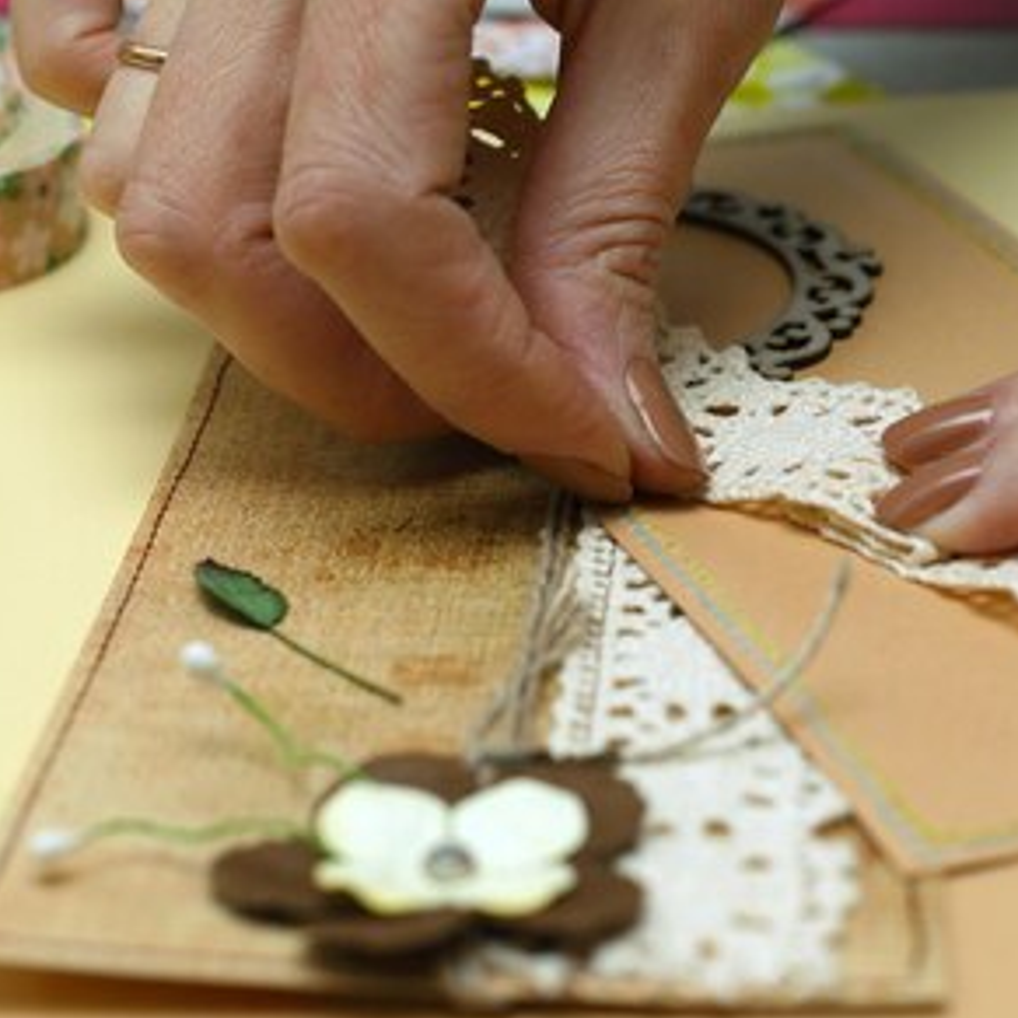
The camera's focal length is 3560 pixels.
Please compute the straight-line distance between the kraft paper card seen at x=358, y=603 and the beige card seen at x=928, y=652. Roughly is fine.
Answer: 6 cm
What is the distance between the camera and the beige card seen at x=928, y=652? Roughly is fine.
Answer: 38 cm
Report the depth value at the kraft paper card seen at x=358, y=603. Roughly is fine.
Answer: 39 cm
